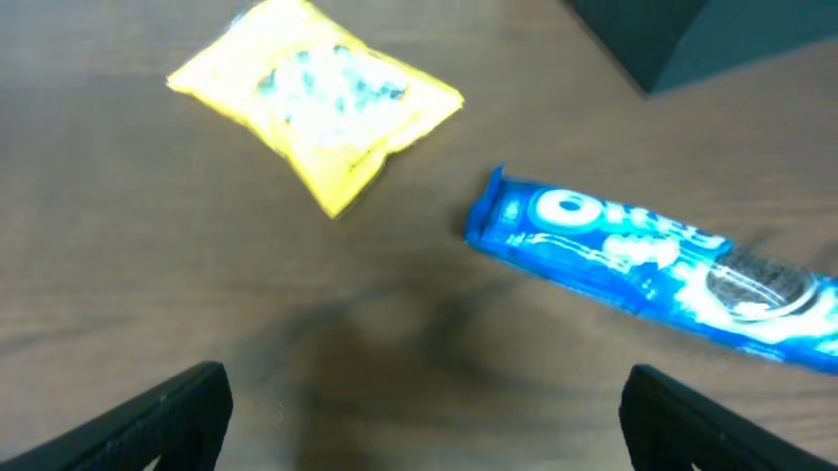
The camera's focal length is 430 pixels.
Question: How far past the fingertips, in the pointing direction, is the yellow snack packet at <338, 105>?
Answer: 190mm

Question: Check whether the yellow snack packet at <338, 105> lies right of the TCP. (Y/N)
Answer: N

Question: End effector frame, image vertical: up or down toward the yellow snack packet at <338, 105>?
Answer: up

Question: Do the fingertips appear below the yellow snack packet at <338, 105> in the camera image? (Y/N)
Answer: Y

